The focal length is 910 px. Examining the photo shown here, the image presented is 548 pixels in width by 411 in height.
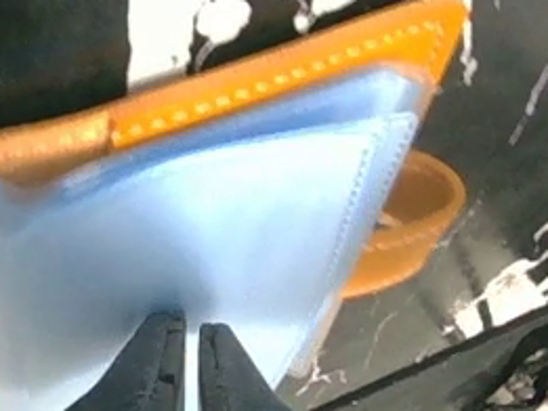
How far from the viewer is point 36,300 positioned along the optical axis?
126 mm

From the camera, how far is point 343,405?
31.8 cm

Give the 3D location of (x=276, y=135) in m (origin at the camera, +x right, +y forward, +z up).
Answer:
(0.000, 0.127, 0.010)

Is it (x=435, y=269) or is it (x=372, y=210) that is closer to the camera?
(x=372, y=210)

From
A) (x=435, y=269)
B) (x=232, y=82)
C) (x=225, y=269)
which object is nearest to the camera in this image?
(x=232, y=82)

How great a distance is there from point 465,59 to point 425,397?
0.780 ft

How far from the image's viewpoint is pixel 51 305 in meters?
0.128

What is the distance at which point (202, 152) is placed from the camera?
0.120m

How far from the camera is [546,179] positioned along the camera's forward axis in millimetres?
230

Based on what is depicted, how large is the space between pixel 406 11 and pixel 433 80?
0.019m

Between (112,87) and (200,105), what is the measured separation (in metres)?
0.013

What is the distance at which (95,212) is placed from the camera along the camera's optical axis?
0.117 metres

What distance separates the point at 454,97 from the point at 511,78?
0.014 m

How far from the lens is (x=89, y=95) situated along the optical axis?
4.40 inches

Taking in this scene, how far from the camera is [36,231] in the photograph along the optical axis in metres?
0.114

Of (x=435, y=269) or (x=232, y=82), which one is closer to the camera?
(x=232, y=82)

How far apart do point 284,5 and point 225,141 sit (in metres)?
0.019

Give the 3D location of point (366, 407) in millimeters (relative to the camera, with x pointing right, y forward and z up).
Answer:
(33, 335, -74)

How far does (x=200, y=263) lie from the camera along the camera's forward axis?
5.45 inches

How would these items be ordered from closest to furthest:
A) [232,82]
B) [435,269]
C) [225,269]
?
[232,82] < [225,269] < [435,269]

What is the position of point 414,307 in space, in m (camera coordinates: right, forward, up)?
(0.039, 0.262, -0.029)
